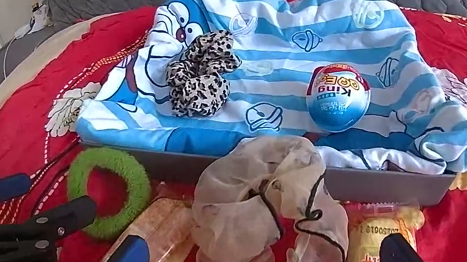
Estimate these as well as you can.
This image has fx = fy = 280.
Split the photo with one vertical cut so the blue toy egg at x=338, y=101 and the leopard scrunchie at x=200, y=79 land in different parts: is the leopard scrunchie at x=200, y=79 in the left or right part? left
Which side edge of the image, right or left, would the blue toy egg at x=338, y=101 reach first if pushed sideways along the shortest route out? right
